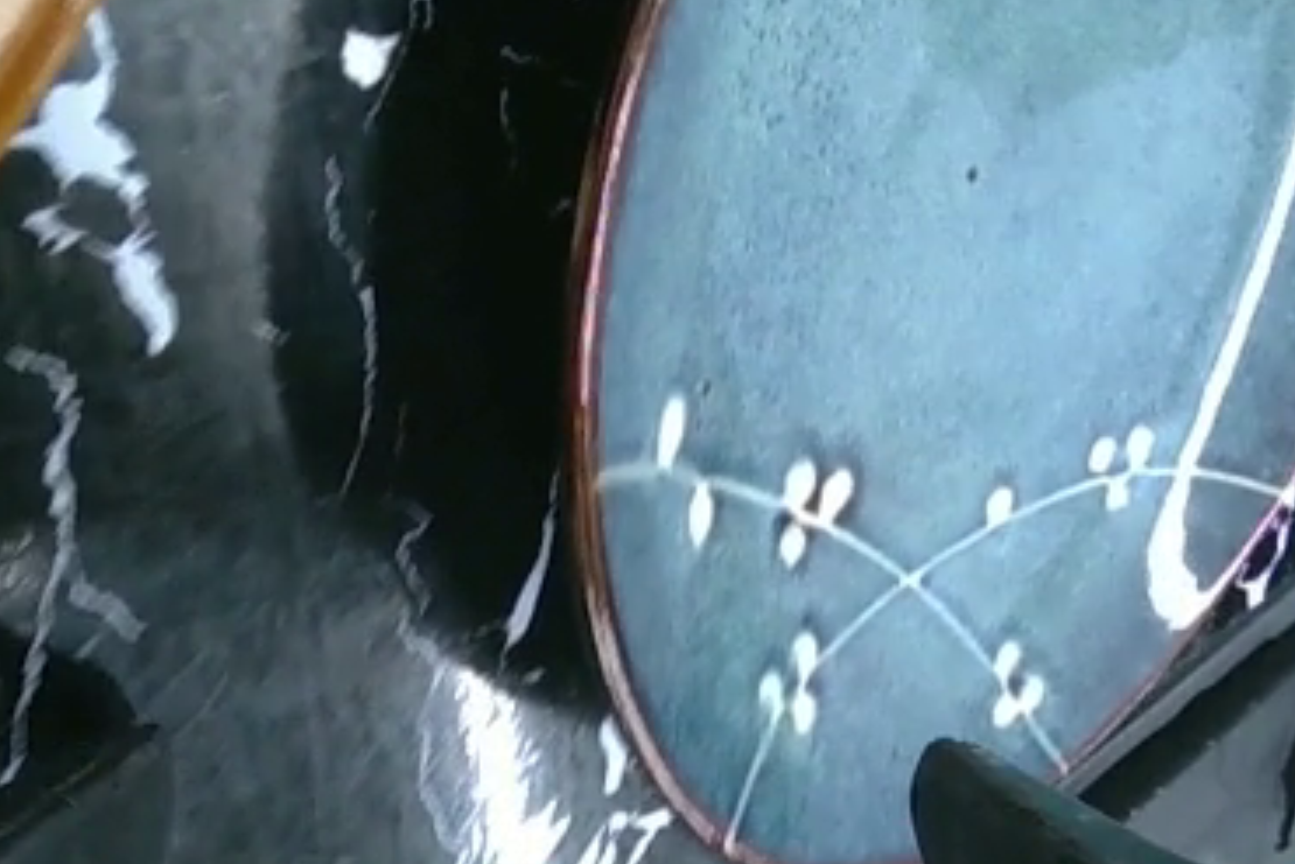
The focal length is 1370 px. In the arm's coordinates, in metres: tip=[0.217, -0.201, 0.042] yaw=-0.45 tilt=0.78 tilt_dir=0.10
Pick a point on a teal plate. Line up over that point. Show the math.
Teal plate: at (1027, 134)
Where the gripper would land: (379, 644)
Gap right in the image ≈ 0.108 m
Gap up in the image ≈ 0.053 m
Image right, in the arm's axes = (cos(yaw), sin(yaw)) = (cos(-0.45), sin(-0.45)) = (0.900, -0.435)
Image up, in the arm's axes = (-sin(yaw), cos(yaw)) = (0.435, 0.900)
Move = gap right * image right + gap up * image up = 0.108 * (0.900, -0.435) + 0.053 * (0.435, 0.900) = (0.120, 0.001) m
New position = tip + move = (0.217, -0.201) + (0.120, 0.001) = (0.337, -0.200) m
Length of the move = sqrt(0.120^2 + 0.001^2) = 0.120 m
Lined up to begin with (within 0.02 m)? 0.120 >= 0.02, so no
